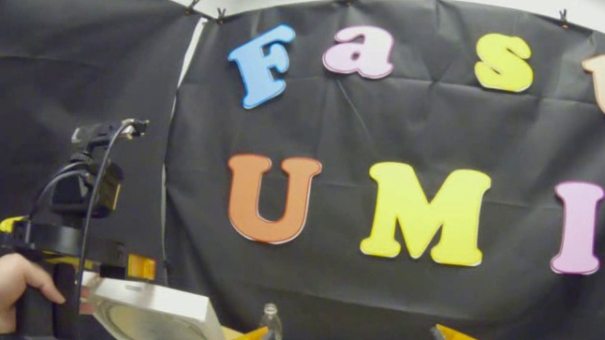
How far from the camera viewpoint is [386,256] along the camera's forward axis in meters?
0.780

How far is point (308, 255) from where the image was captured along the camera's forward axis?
2.828 feet

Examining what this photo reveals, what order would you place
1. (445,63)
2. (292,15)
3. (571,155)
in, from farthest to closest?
(292,15) > (445,63) > (571,155)

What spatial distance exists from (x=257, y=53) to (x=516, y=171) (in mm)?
977

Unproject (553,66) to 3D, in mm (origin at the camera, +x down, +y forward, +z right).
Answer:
(-458, 688, 797)

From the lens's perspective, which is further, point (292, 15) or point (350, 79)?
point (292, 15)

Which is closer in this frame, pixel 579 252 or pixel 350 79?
pixel 579 252

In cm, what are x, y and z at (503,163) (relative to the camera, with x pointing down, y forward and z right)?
(-4.3, 71.3, 56.0)

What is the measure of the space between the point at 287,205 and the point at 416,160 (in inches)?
16.25

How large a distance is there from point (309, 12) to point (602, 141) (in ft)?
3.804

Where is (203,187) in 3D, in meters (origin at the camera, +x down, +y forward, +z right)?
(0.060, 1.019, -0.351)

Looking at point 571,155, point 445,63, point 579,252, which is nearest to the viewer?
point 579,252

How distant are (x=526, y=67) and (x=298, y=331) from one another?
48.56 inches

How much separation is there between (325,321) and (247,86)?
92.3 centimetres

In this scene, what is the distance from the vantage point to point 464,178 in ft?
2.459

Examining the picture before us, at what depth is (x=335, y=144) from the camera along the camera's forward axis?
2.969 ft

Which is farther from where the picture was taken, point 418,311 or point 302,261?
point 302,261

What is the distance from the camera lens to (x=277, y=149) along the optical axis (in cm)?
96.8

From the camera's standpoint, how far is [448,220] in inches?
29.21

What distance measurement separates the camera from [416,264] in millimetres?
742

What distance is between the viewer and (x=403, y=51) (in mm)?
888

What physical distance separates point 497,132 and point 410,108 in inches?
10.77

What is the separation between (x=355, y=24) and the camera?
0.964 meters
